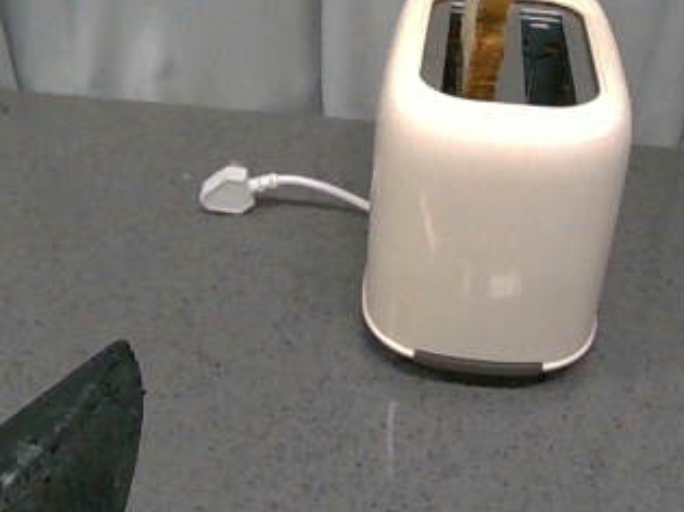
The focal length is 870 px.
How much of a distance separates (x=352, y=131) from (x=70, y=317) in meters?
0.29

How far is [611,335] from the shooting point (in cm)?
51.8

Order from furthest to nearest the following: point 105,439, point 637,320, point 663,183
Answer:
point 663,183 → point 637,320 → point 105,439

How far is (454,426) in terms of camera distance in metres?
0.46

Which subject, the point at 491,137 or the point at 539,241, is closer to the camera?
the point at 491,137

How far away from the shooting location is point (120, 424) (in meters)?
0.10

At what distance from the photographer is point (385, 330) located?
47.6cm

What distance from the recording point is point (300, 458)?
0.44m

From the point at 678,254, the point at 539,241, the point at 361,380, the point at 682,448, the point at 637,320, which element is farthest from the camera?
the point at 678,254

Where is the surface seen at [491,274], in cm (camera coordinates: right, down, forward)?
(7.5, 0.9, 43.1)

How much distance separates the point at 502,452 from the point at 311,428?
100 mm

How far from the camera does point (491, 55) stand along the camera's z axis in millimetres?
398

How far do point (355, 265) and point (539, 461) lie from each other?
0.19 meters

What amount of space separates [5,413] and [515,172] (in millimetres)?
291

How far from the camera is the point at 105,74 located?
2.510 ft

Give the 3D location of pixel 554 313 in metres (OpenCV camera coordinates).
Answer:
(0.112, 0.030, 0.448)

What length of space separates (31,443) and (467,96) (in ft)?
1.15

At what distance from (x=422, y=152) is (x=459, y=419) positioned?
0.494 feet

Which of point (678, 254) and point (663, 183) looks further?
point (663, 183)

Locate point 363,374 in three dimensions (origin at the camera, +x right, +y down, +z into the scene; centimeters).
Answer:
(1.3, 6.6, 49.2)

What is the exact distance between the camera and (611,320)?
0.53 m

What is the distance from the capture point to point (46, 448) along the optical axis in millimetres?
82
